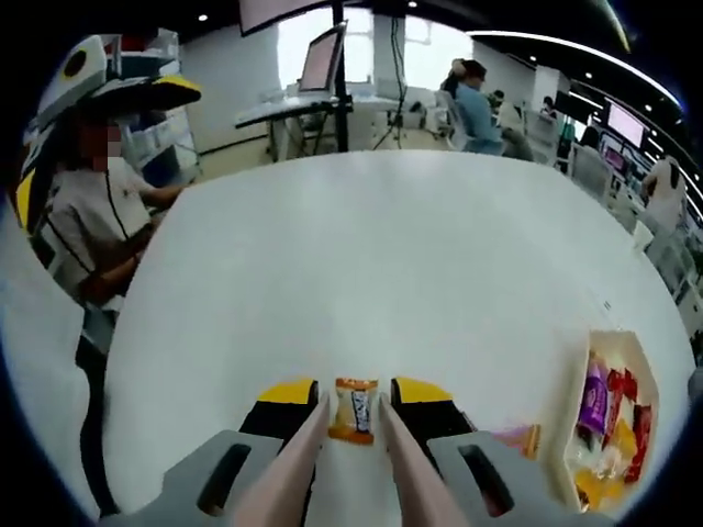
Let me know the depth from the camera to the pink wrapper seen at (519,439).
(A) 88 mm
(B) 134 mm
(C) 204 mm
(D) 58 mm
A
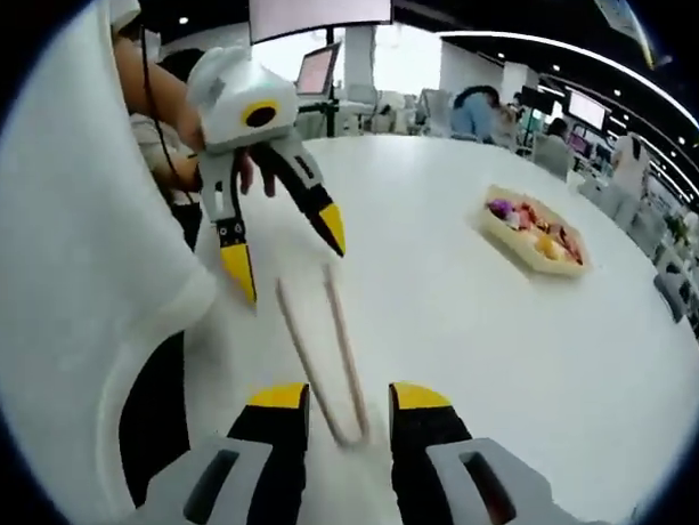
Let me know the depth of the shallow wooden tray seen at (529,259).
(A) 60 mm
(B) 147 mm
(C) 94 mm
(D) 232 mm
D
